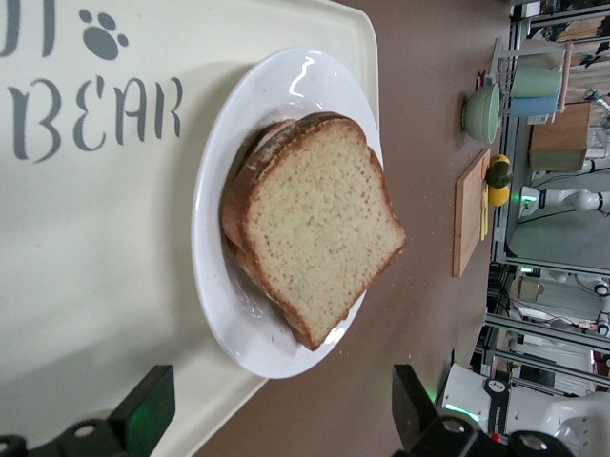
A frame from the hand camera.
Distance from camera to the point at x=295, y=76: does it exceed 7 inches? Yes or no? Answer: Yes.
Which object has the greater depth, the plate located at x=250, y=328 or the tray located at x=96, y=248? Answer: The plate.
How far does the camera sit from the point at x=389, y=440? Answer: 22.6 inches.
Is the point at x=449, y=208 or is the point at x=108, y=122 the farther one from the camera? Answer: The point at x=449, y=208.
